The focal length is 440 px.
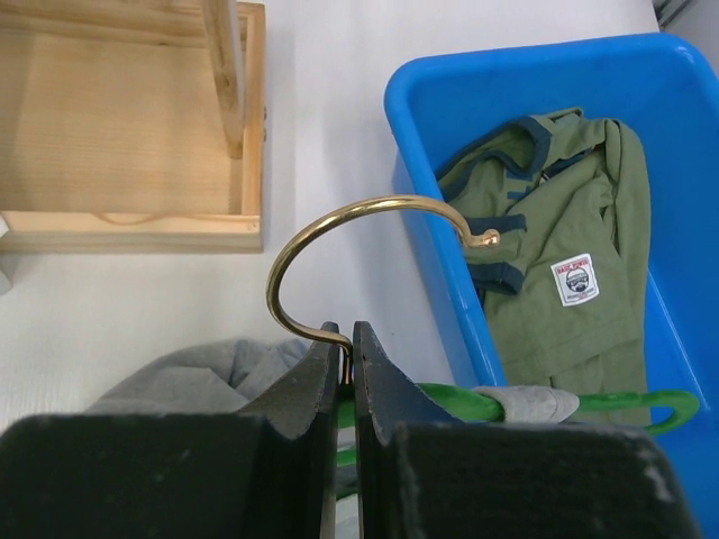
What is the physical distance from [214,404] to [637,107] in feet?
1.562

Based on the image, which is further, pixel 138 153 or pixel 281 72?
pixel 281 72

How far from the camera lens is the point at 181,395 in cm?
31.7

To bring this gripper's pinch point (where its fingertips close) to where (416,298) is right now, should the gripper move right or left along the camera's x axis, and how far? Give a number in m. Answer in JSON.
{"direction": "right", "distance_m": 0.057}

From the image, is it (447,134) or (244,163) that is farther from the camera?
(447,134)

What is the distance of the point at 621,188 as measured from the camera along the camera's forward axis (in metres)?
0.426

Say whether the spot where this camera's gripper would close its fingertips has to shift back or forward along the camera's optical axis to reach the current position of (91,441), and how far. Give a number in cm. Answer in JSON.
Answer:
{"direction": "back", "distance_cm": 11.6}

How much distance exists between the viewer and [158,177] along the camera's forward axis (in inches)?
15.86

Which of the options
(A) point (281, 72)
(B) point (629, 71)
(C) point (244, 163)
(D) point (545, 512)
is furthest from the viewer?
(A) point (281, 72)

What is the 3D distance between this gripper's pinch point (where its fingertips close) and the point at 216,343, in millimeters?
256

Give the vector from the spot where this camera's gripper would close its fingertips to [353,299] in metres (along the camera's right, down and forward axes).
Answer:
(-0.002, 0.004, 0.257)

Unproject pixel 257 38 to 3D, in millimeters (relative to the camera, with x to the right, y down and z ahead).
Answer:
(-95, -220, 411)

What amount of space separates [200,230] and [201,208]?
2.39 inches

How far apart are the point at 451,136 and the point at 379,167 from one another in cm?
7.7

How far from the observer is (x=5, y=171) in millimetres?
382

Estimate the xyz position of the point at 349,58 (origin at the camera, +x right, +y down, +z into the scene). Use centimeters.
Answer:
(-1.0, -23.7, 48.5)

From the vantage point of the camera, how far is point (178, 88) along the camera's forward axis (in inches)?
17.03

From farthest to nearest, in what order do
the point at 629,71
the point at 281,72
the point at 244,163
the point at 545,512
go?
the point at 281,72, the point at 629,71, the point at 244,163, the point at 545,512

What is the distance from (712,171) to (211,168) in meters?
0.460

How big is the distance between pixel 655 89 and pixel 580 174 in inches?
4.04

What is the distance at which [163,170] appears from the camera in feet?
1.332

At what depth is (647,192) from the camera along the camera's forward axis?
1.403 ft

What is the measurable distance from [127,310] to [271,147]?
0.202 m

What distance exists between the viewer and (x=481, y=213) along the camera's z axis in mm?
432

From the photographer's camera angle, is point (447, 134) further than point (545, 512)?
Yes

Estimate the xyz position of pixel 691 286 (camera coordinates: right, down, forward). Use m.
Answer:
(0.329, 0.014, 0.431)

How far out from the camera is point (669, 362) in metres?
0.440
